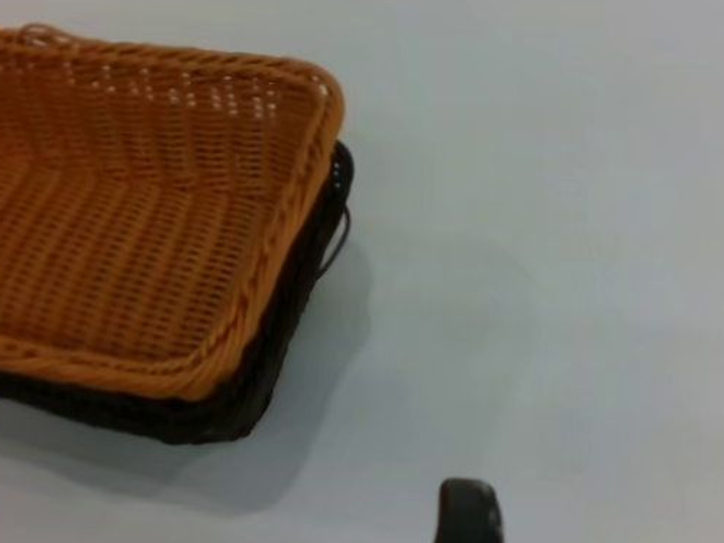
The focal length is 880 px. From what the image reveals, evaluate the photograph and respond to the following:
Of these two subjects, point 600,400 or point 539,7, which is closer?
point 600,400

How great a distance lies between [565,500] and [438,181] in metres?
0.233

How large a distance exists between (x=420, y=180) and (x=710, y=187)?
0.190 meters

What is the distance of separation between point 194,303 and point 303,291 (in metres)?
0.076

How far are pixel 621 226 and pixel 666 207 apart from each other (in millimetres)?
34

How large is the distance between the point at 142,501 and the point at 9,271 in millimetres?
164

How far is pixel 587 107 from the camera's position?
24.92 inches

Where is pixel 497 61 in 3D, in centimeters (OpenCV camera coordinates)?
(10.1, -15.6, 66.4)

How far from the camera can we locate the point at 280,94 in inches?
19.23

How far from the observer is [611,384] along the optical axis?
508mm

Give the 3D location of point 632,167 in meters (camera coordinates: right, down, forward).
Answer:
(0.182, -0.070, 0.599)

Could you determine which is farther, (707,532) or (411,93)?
(411,93)

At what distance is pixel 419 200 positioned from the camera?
1.946 feet

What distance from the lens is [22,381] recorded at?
438 millimetres

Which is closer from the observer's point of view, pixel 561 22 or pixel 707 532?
pixel 707 532

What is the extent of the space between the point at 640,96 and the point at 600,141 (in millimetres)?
54

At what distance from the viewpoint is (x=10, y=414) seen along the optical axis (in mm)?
520

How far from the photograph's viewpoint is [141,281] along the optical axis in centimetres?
52.1

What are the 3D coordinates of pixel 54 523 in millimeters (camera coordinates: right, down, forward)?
(-168, 138, 482)

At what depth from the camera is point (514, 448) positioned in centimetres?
48.9

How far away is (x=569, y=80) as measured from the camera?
0.649m
